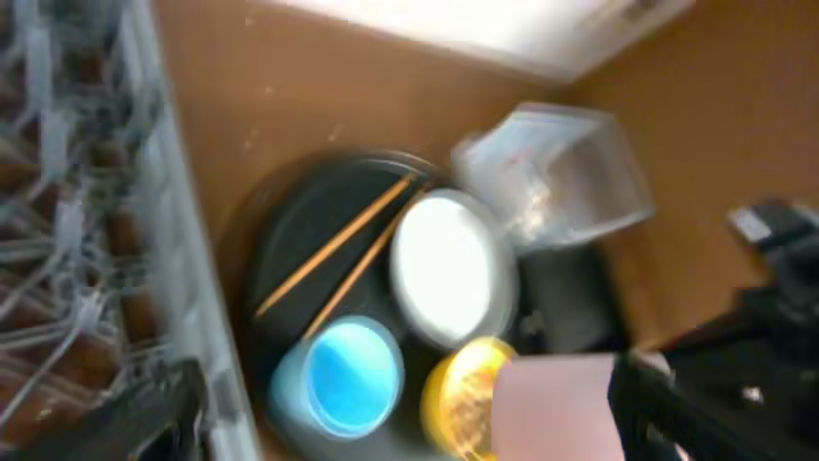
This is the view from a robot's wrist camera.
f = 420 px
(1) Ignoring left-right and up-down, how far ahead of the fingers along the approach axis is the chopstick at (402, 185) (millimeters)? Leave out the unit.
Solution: 413
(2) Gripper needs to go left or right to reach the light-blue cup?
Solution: left
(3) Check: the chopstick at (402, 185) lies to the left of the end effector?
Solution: Yes
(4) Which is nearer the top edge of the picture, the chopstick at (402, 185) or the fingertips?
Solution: The chopstick at (402, 185)
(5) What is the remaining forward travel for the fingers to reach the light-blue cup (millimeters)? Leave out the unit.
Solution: 181
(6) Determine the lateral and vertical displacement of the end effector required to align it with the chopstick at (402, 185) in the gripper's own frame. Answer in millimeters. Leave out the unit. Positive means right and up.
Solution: -10, -102
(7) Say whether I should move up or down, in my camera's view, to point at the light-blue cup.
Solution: down
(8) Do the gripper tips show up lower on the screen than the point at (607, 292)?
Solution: Yes
